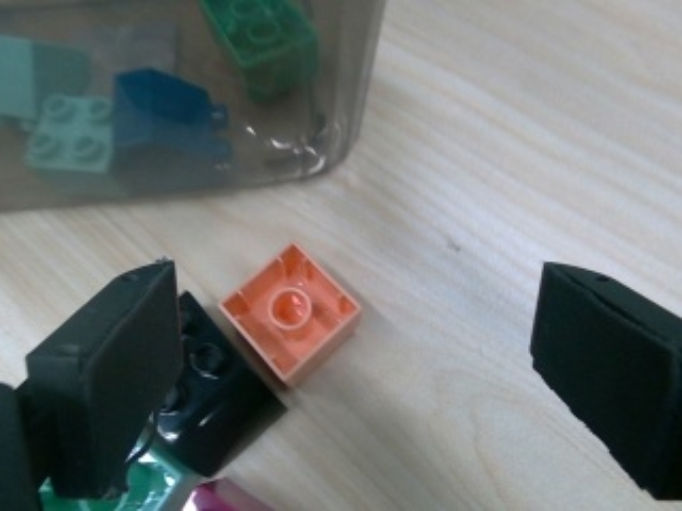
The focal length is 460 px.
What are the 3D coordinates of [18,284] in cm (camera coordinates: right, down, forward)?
(-12.2, 1.1, 16.8)

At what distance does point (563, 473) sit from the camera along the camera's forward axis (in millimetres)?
145

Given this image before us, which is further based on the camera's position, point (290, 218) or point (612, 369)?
point (290, 218)

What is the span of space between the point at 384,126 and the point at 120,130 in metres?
0.10

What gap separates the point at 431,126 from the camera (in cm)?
19.4

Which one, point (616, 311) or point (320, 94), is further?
point (320, 94)

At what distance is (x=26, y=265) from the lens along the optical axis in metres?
0.17

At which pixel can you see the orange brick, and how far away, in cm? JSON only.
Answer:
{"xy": [293, 309], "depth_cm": 14.7}

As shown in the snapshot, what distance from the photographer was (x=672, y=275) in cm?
17.0

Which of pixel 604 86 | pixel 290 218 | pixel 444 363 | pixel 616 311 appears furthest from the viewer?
pixel 604 86

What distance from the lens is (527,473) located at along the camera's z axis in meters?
0.14

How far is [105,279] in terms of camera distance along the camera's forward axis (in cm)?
16.9

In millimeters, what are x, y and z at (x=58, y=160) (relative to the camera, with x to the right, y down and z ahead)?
(-101, -34, 159)

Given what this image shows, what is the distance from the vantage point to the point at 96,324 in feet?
0.22

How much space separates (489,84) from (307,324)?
5.28 inches

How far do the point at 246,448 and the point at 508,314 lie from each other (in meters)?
0.10

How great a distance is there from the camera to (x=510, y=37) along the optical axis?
0.699 ft

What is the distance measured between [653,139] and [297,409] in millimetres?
175
